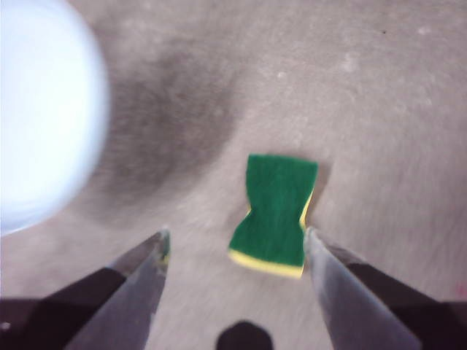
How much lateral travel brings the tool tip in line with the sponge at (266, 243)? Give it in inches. About 0.9 inches to the right, I think.
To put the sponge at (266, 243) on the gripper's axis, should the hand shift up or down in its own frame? It's down.
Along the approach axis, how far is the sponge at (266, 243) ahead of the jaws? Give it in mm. 126 millimeters ahead.
